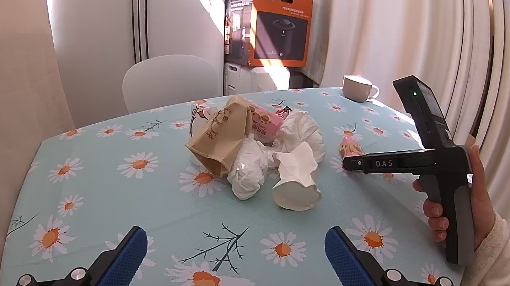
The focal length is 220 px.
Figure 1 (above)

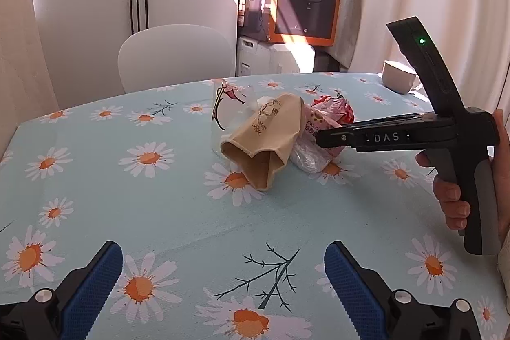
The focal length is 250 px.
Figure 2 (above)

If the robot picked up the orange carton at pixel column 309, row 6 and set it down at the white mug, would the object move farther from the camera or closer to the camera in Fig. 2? closer
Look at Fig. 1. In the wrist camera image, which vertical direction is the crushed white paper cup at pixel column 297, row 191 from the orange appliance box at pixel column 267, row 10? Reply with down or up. down
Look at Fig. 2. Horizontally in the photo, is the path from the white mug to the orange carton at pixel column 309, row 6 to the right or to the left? left
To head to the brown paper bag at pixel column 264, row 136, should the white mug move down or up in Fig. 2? down
